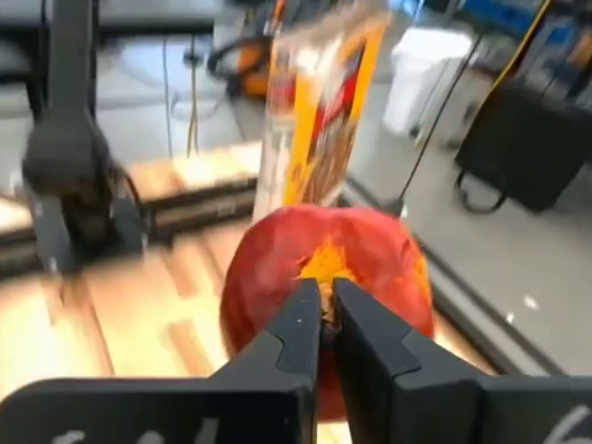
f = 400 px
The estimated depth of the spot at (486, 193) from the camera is 97.6 inches.
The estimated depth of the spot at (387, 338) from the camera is 2.8 inches.
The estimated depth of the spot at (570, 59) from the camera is 95.1 inches.
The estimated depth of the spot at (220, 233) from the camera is 22.9 inches.
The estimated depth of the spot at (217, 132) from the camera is 96.6 inches.
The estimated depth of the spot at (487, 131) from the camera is 91.9 inches.
